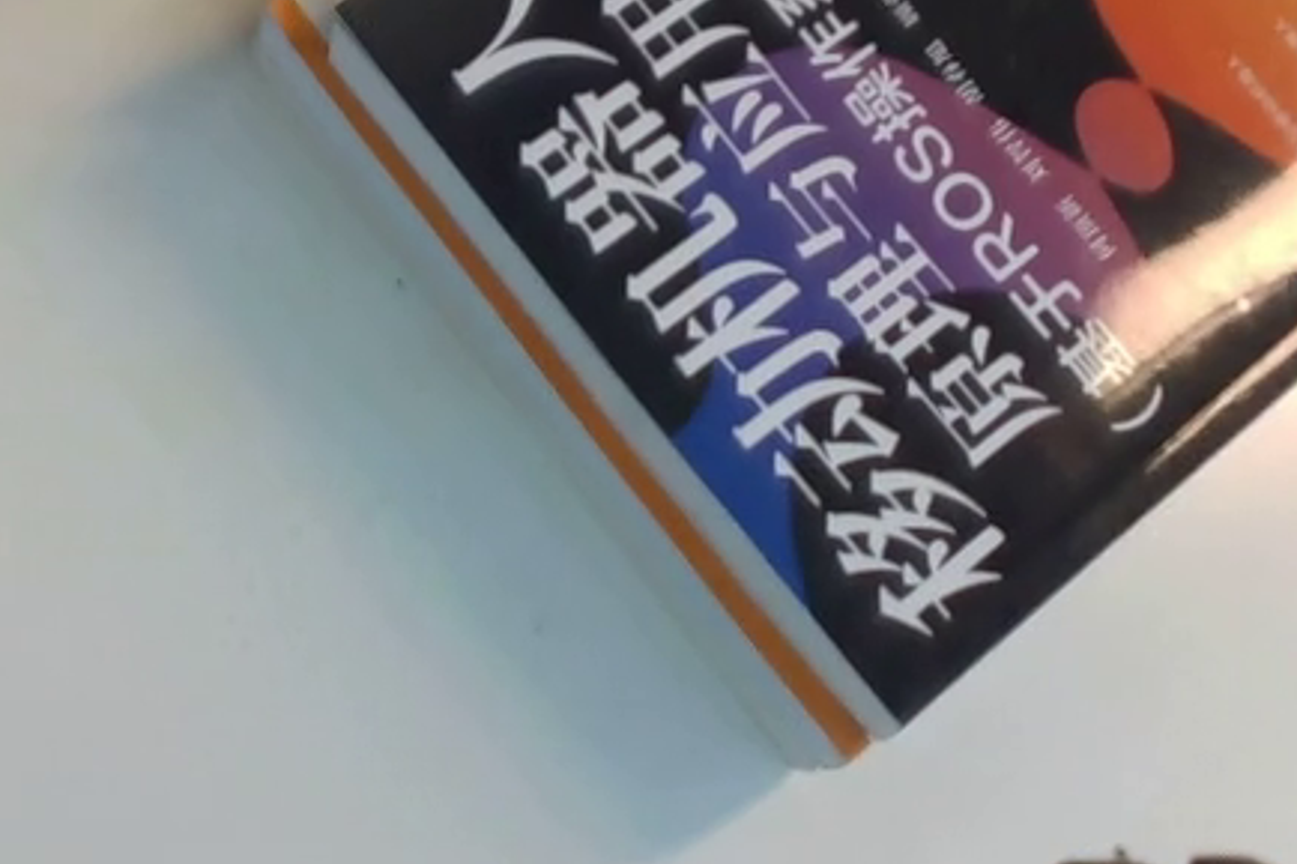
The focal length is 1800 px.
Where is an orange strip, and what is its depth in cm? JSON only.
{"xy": [844, 730], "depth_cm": 34.8}
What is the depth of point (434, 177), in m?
0.354
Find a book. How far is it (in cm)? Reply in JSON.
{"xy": [904, 162], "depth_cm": 36.6}
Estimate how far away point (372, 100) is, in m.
0.356
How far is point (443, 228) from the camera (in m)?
0.359
